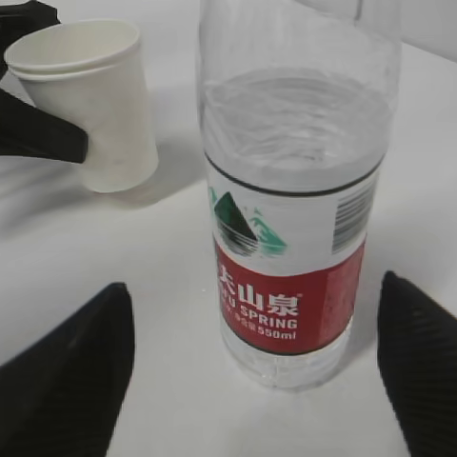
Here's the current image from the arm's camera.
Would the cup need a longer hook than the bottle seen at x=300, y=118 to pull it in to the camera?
yes
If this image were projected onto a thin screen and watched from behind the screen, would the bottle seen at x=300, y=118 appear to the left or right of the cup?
left
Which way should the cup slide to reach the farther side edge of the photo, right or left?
right
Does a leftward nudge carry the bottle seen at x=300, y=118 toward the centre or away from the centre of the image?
toward the centre
